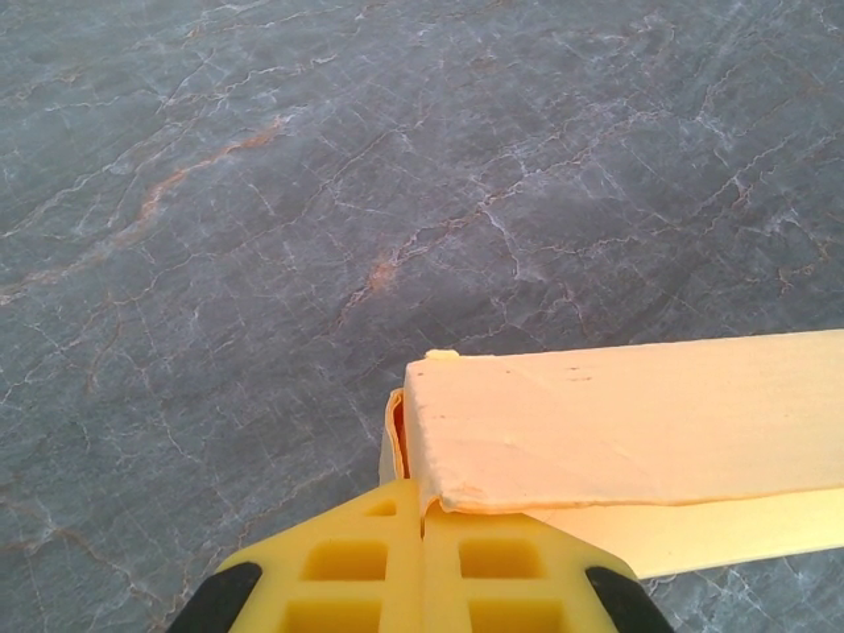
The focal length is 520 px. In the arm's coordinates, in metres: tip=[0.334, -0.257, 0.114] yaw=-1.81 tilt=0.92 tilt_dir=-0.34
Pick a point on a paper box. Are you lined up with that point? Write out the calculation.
Paper box: at (633, 422)
Where the gripper would land if it went straight down: (422, 509)
Error right in the image ≈ 0.037 m
Error up in the image ≈ 0.013 m
Image right, in the arm's axes = (cos(yaw), sin(yaw)) = (cos(-1.81), sin(-1.81)) = (-0.237, -0.972)
Image up, in the arm's axes = (-sin(yaw), cos(yaw)) = (0.972, -0.237)
Move = error right × image right + error up × image up = 0.037 × (-0.237, -0.972) + 0.013 × (0.972, -0.237) = (0.004, -0.039) m
Goal = tip + move = (0.334, -0.257) + (0.004, -0.039) = (0.338, -0.296) m
Length of the move = √(0.004² + (-0.039)²) = 0.039 m
Lined up (within 0.02 m)? 0.039 ≥ 0.02, so no
